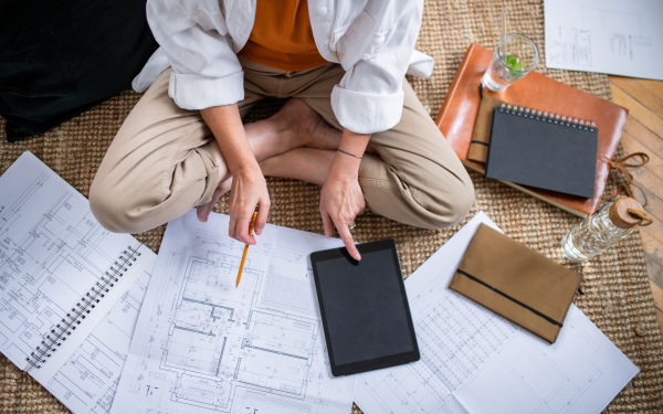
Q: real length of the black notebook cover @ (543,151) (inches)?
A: 8.5 inches.
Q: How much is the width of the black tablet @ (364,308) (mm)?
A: 162 millimetres.
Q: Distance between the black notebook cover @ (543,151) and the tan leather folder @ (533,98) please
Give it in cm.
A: 12.5 centimetres.
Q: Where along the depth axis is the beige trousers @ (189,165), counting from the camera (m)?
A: 0.961 metres.
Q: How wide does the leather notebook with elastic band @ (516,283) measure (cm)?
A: 13.7 centimetres.
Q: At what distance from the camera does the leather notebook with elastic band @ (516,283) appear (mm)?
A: 1074 millimetres.
